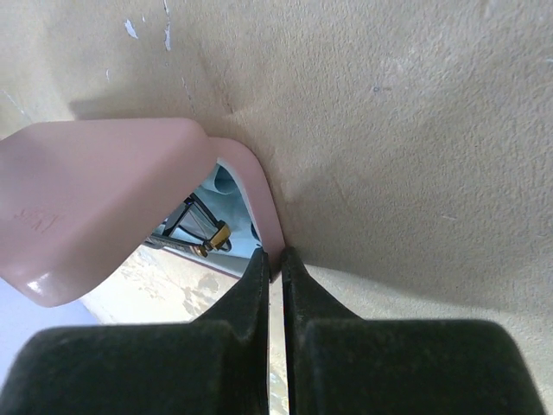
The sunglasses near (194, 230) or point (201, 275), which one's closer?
sunglasses near (194, 230)
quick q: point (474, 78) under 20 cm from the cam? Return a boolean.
true
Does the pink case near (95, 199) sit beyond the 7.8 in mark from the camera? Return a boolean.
false
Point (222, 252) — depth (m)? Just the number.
0.173
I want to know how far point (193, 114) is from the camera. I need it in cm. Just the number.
13.8
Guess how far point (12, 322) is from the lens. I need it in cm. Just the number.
60.5
